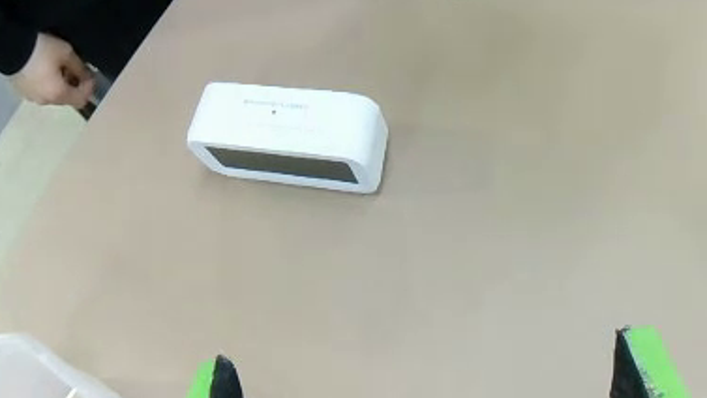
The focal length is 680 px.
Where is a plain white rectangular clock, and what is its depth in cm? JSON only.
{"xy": [289, 136], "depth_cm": 45.0}
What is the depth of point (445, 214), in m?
0.49
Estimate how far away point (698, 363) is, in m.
0.42
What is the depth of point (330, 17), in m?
0.56
